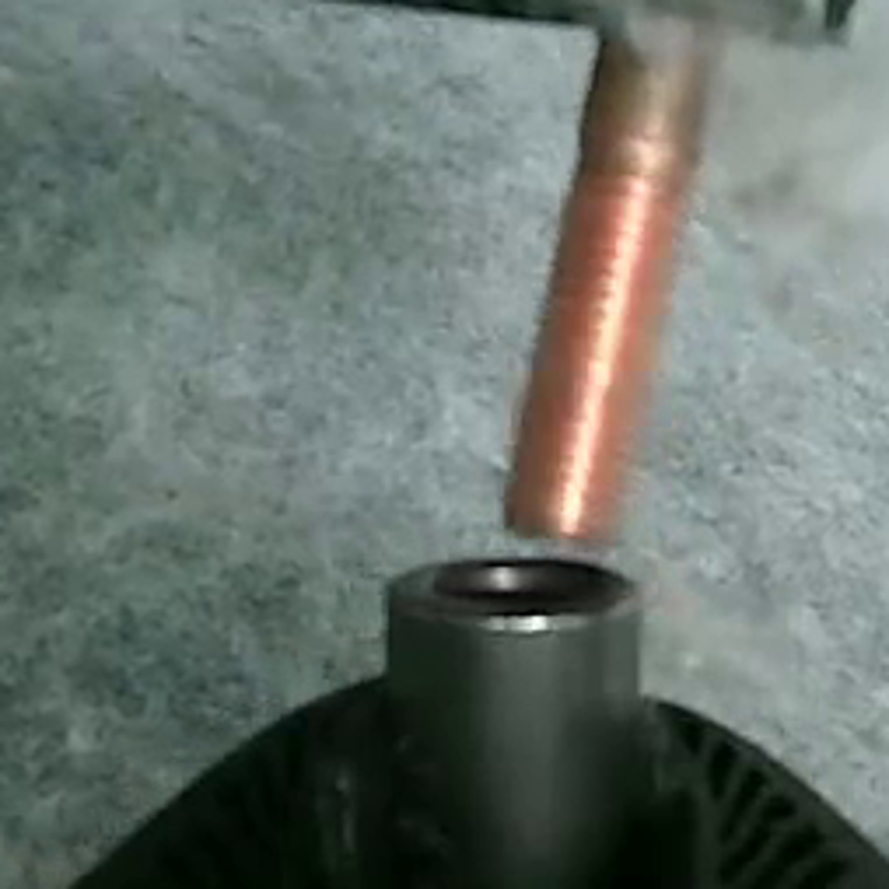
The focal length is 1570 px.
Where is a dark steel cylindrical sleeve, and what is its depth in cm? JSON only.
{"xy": [516, 705], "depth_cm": 11.1}
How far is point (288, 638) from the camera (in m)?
0.213
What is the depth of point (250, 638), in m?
0.211
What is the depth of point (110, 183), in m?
0.251
